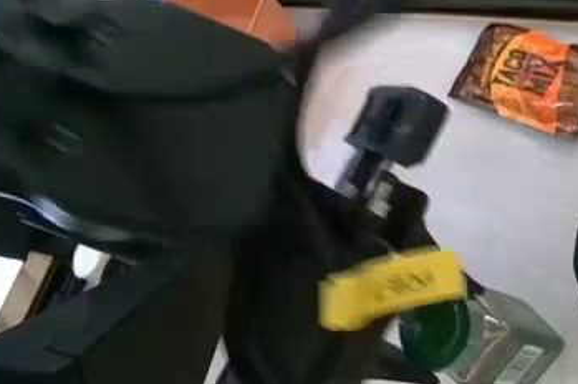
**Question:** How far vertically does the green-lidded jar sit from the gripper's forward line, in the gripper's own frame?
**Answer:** Down 5.0 inches.

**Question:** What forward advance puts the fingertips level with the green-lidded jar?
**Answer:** 4.9 inches.

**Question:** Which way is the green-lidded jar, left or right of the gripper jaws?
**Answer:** Right.

